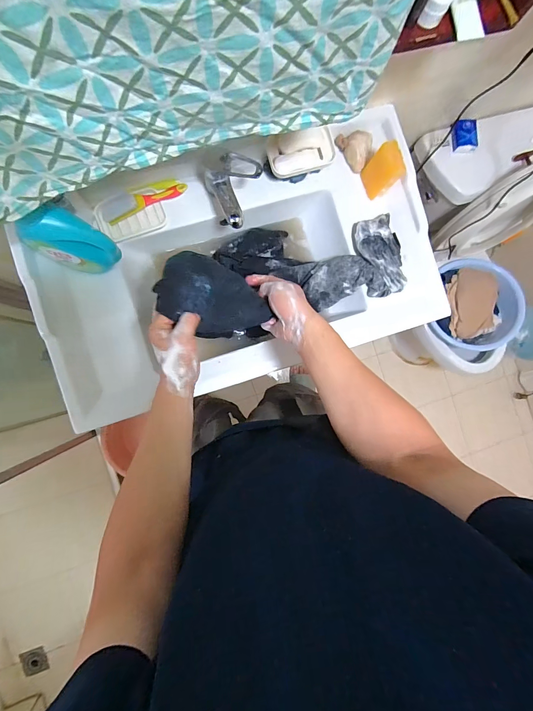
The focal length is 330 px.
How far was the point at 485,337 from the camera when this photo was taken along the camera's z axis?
122.7 cm

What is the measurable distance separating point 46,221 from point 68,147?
0.19 meters

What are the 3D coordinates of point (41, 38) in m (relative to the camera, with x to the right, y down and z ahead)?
(-0.171, -0.241, 0.252)

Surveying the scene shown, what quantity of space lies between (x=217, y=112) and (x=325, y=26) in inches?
4.99

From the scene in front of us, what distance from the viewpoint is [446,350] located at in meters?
1.20

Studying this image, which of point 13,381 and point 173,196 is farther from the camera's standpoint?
point 13,381

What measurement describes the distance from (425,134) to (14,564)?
219.7cm

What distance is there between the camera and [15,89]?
0.28 m

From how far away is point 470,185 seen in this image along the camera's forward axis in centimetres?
87.1

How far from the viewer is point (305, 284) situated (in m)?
0.73

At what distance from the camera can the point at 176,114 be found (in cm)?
35.3

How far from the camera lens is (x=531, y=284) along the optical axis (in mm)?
1385

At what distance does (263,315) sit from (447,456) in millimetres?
321

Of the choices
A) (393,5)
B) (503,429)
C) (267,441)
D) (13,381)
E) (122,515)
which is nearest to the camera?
(393,5)

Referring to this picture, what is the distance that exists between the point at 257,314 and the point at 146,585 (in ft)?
1.23

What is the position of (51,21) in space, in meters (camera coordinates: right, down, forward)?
(-0.159, -0.247, 0.245)

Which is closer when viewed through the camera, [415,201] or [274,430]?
[274,430]

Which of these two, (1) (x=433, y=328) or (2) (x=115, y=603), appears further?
(1) (x=433, y=328)

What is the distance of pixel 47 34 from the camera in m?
0.25

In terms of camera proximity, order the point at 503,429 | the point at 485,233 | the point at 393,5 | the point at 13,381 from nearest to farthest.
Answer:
the point at 393,5 < the point at 485,233 < the point at 13,381 < the point at 503,429

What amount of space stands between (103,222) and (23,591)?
5.605 ft

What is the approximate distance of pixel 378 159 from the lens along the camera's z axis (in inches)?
25.61

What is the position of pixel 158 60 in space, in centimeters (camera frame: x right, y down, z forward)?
(-9.4, -25.8, 29.0)
